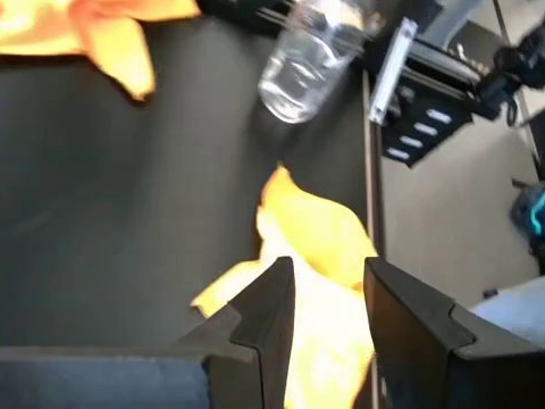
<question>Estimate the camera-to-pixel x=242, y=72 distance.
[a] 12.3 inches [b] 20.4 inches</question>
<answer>b</answer>
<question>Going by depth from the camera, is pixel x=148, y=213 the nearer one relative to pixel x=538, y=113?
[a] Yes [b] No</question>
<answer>a</answer>
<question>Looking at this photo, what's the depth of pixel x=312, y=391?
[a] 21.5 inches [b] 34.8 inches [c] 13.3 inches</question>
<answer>c</answer>
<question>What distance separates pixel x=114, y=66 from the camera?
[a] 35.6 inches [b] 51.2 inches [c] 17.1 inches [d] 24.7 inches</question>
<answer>c</answer>
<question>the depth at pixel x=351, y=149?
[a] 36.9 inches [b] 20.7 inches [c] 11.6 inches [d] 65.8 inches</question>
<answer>b</answer>
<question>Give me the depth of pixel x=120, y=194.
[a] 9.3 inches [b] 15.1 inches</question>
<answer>b</answer>
